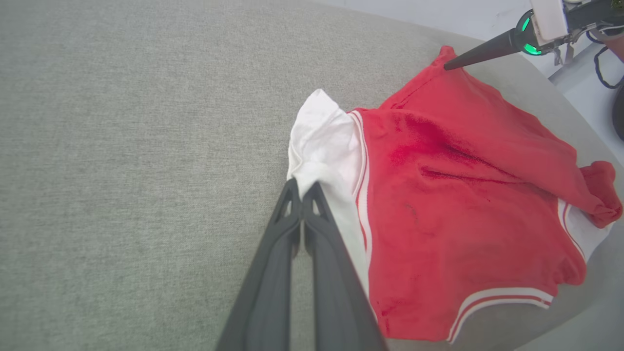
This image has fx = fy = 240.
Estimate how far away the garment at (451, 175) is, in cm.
23.4
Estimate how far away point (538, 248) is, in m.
0.223
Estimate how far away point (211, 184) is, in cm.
17.4
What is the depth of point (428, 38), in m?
0.400
